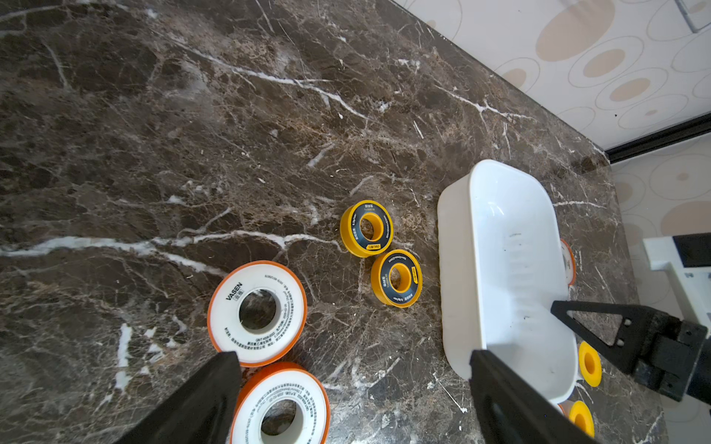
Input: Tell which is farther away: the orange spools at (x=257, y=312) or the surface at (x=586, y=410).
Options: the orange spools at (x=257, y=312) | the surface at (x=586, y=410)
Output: the surface at (x=586, y=410)
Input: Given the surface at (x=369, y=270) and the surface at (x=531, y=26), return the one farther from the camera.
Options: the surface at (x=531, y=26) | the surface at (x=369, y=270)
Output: the surface at (x=531, y=26)
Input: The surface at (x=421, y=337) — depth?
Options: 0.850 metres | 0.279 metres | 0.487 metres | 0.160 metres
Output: 0.279 metres
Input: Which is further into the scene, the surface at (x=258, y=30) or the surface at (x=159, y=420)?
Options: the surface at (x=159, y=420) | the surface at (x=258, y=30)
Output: the surface at (x=258, y=30)
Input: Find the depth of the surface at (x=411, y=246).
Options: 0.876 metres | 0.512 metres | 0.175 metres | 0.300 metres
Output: 0.300 metres
